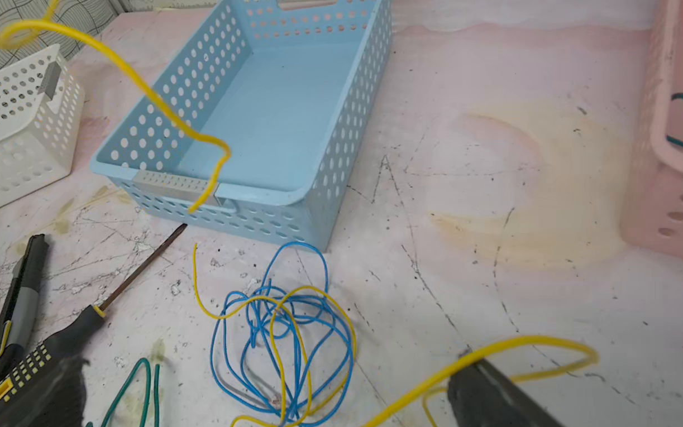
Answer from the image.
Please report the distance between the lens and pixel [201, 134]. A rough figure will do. 40 cm
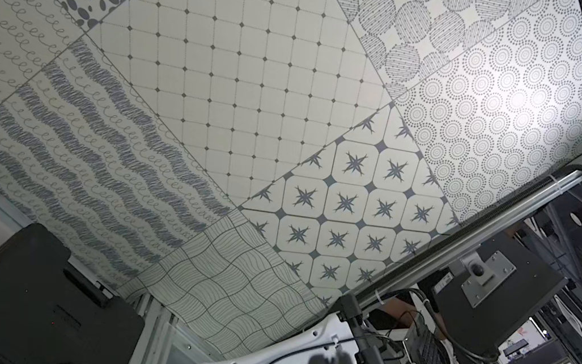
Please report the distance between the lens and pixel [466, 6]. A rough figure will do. 57 cm
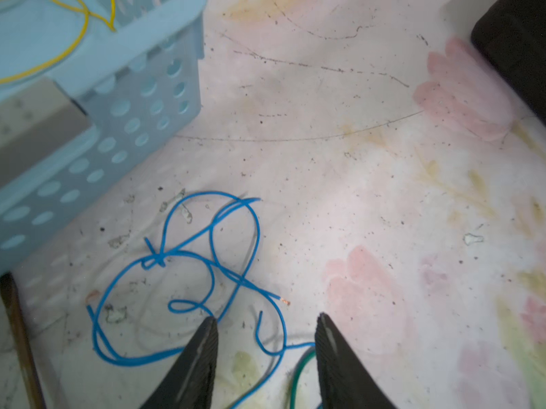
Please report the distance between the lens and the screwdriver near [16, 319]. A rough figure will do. 11 cm
